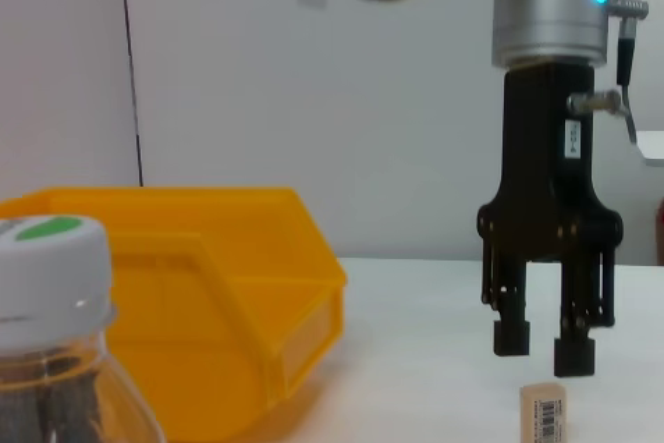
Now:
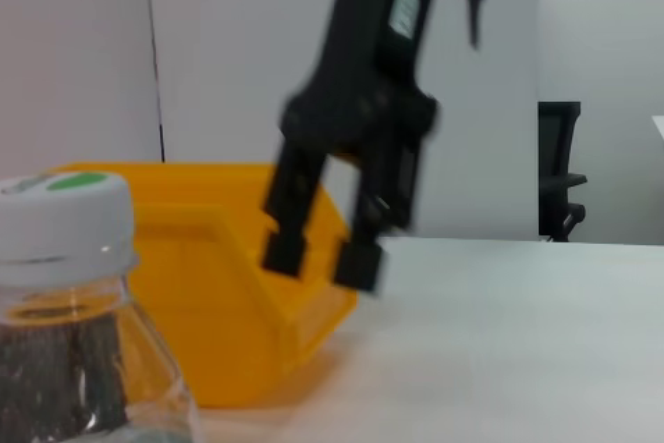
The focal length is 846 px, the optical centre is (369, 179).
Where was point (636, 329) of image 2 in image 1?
[627, 354]
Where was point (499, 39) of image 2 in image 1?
[481, 59]
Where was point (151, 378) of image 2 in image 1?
[130, 442]
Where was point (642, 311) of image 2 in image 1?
[631, 335]
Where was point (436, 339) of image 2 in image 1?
[423, 367]
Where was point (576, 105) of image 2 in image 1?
hidden
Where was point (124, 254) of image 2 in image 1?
[100, 308]
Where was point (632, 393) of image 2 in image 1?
[626, 423]
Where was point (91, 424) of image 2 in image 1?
out of view
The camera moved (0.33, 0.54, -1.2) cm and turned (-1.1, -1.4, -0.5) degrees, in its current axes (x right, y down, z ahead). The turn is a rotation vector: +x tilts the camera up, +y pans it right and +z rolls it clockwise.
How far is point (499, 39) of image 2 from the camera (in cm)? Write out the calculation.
In image 1: (481, 59)
Lens distortion: small
With the camera's turn undone = (481, 59) rotated by (1.1, 1.4, 0.5) degrees = (504, 43)
Parallax in x = 504 - 499 = 5 px, too small to triangulate
Depth by eye ~ 81.4 cm
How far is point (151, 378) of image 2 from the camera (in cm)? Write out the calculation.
In image 1: (130, 442)
Lens distortion: small
With the camera's turn undone = (130, 442) rotated by (1.1, 1.4, 0.5) degrees = (151, 421)
Parallax in y = 421 - 378 = 43 px
Pixels from centre = 421 - 179 = 242 px
Depth = (focal length * move down - pixels from centre * move ahead) / parallax = (846 * 0.54 - 242 * (-1.2)) / 43 = (456.84 - (-290.4)) / 43 = 747.24 / 43 = 17.4 cm
